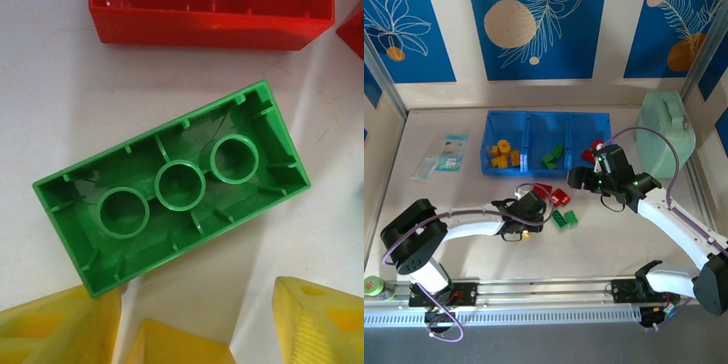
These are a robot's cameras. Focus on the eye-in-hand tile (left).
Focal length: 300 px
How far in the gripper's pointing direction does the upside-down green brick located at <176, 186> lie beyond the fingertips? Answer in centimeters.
Roughly 1.2 cm.

